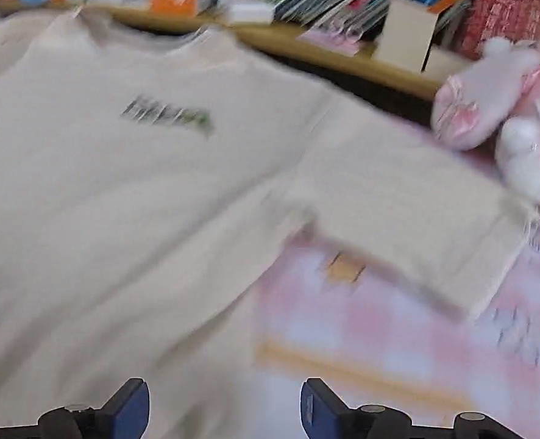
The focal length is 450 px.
Q1. Say the depth of the spot at [330, 144]. No need to be exact.
A1. 36 centimetres

Q2. What depth would a depth sensor at the camera report for the spot at [392, 256]? No need to be exact.
A2. 28 centimetres

Q3. The spot at [273, 11] — depth? No need to be exact.
A3. 48 centimetres

Q4. how far the spot at [386, 173] from the spot at [453, 92]
No need to be exact.
A4. 13 centimetres

Q5. Camera distance of the spot at [453, 92]? No need to be exact.
A5. 41 centimetres

